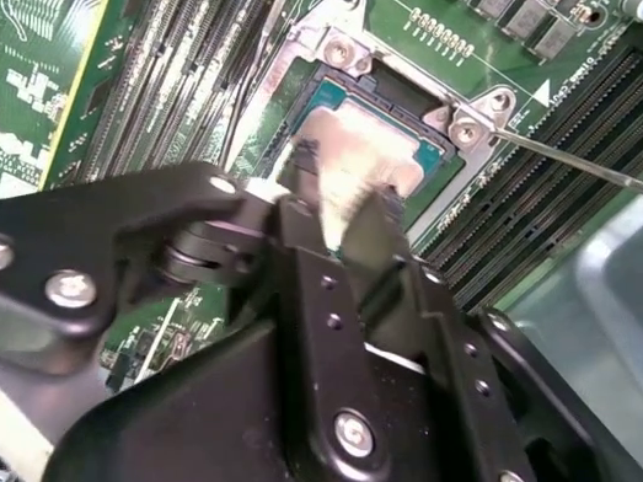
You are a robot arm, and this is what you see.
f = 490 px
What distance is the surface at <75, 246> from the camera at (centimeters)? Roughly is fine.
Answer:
About 7 centimeters.
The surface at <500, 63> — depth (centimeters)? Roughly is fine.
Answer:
About 14 centimeters.
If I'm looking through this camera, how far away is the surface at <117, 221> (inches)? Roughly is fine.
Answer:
About 3 inches.
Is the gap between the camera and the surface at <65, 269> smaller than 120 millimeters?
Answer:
Yes.
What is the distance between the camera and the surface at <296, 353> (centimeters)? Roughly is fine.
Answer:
About 7 centimeters.
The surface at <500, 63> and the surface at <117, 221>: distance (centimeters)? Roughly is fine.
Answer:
About 12 centimeters.
